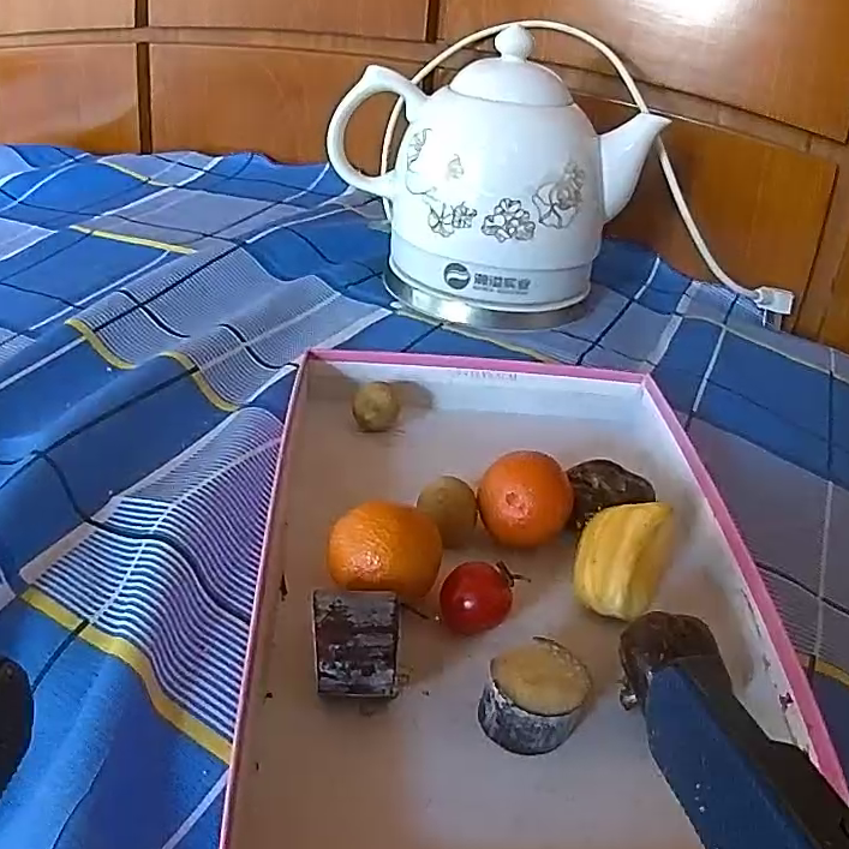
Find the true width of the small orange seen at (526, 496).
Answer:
3.9cm
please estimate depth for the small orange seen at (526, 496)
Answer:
28.6cm
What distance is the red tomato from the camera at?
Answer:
25.4cm
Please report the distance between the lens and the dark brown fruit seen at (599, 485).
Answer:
30.3cm
